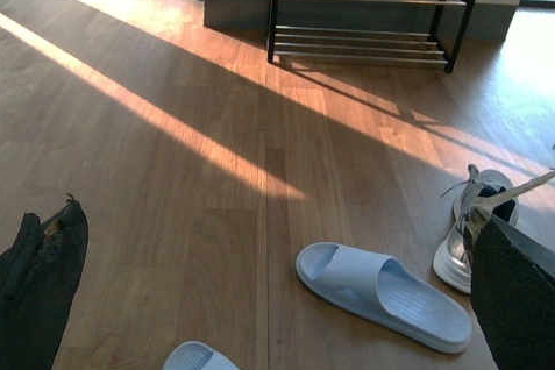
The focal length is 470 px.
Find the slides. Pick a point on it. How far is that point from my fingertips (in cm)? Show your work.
Where the fingertips would meet: pixel (270, 218), depth ≈ 10.2 cm
Slides: pixel (383, 294), depth ≈ 62.9 cm
Forward = object depth − fingertip depth = 62.9 − 10.2 = 52.7 cm
Right of the fingertips ≈ 20.0 cm
Down from the fingertips ≈ 21.6 cm
Straight-line distance = √(forward² + right² + down²) = √(52.7² + 20.0² + 21.6²) = 60.4 cm
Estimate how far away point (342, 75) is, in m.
1.199
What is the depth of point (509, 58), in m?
1.315
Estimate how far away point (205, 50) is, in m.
1.297
